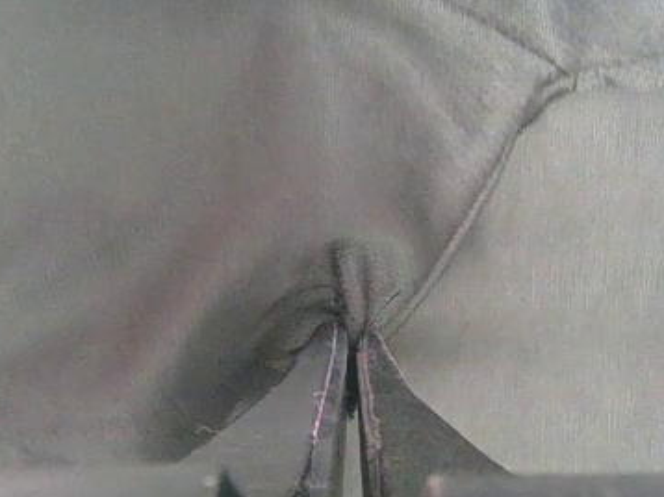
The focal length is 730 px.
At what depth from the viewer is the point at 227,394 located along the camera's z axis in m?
0.16

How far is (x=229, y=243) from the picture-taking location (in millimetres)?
147

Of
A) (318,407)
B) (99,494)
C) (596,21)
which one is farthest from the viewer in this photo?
(596,21)

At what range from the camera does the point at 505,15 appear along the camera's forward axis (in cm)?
13.3

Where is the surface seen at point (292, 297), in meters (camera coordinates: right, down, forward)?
(-0.008, 0.010, 0.150)

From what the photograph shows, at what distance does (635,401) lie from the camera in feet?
0.52

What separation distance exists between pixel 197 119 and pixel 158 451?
7.4 cm

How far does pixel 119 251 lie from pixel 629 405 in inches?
4.55

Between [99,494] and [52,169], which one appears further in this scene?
[52,169]

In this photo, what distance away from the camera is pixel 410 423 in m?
0.09

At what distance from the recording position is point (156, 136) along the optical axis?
0.14 metres

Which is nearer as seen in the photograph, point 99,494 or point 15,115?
point 99,494

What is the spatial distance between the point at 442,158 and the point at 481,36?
0.077 ft

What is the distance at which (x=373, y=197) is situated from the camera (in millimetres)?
144

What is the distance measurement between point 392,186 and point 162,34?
0.05 meters

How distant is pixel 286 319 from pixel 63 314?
0.05 meters

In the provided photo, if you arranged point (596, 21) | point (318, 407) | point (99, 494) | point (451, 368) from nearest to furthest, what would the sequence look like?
point (99, 494)
point (318, 407)
point (596, 21)
point (451, 368)

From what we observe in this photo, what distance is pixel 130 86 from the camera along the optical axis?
5.49 inches

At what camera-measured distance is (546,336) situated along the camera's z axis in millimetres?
154

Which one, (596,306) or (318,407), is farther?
(596,306)

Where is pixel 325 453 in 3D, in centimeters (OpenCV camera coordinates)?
(-0.1, 2.4, 8.5)

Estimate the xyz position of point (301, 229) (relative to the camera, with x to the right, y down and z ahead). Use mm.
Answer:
(-6, -4, 146)

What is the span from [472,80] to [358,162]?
1.03 inches
